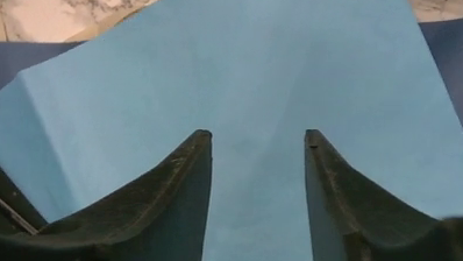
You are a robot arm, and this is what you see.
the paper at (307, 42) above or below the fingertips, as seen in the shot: above
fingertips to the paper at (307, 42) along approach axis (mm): 107
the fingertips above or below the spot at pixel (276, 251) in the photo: above
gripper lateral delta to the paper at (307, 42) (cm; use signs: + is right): 2.6
